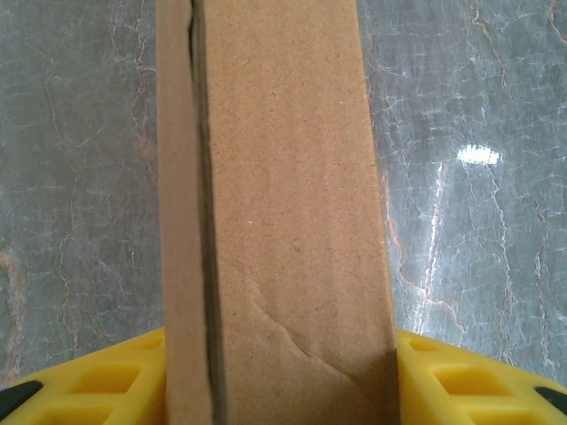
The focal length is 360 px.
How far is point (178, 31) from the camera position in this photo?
85 mm

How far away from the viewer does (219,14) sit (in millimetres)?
85

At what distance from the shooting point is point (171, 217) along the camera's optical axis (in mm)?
78

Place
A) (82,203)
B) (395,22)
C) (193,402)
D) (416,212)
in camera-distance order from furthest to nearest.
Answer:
1. (395,22)
2. (416,212)
3. (82,203)
4. (193,402)

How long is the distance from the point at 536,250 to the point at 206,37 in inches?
10.87

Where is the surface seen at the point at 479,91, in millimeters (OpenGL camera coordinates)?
(153, 94, -279)

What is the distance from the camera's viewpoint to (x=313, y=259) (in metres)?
0.078

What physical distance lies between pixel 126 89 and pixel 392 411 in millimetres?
257

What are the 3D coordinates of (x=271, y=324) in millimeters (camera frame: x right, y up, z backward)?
(-2, -23, -74)

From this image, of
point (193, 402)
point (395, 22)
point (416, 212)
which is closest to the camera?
point (193, 402)

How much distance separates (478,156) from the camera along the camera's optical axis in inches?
10.58

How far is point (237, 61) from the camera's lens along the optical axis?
8.4 centimetres

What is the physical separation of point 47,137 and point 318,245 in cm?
24.1

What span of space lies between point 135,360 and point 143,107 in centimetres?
21.9

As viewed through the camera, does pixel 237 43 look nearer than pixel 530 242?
Yes

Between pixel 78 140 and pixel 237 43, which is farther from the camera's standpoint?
pixel 78 140

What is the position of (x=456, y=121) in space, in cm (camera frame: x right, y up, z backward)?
(13.2, 6.9, -27.2)

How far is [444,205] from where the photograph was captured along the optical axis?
259mm

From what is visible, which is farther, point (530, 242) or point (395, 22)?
point (395, 22)

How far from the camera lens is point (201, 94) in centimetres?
8.1

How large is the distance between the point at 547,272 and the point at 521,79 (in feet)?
0.495

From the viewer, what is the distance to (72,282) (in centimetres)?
22.7

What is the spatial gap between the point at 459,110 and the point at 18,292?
0.332 meters
